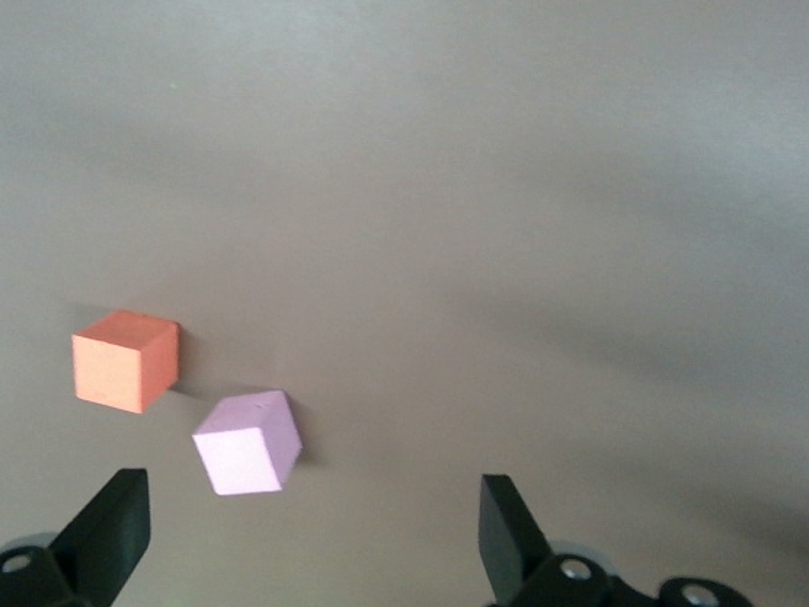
The forward offset of the pink block located at (248, 443) from the gripper's fingertips along the gripper's axis is 11.0 inches.
Ignoring sideways offset, the orange block located at (124, 355) is ahead of the fingertips along the approach axis by 11.2 inches.
